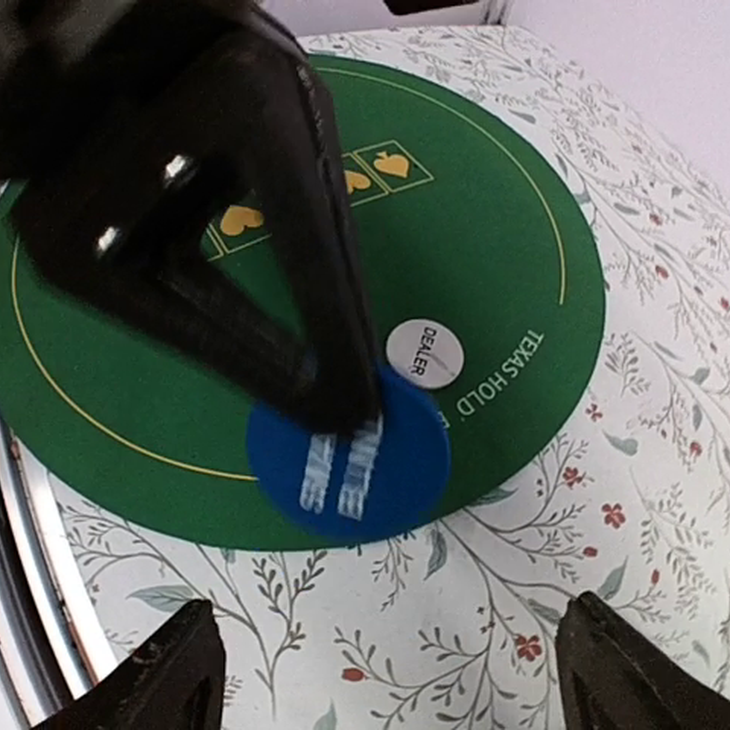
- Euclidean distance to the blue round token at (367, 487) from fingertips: 1.3in
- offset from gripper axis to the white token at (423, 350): right: 0.9in, down: 1.5in
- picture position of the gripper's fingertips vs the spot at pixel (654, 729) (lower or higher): higher
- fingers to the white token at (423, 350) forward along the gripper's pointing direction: 8.7in
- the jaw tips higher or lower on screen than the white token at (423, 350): lower
